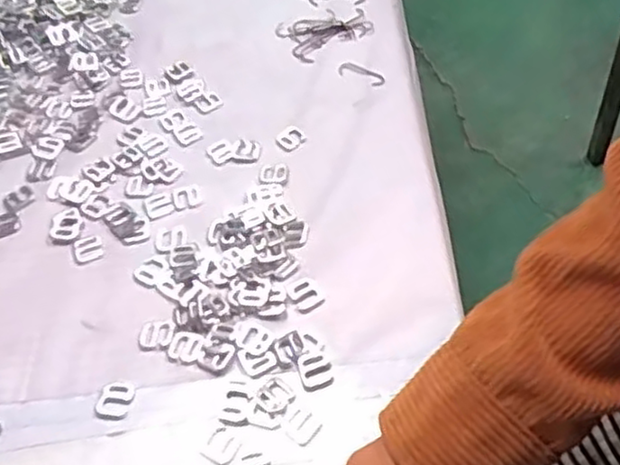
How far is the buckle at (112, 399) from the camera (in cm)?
36.9
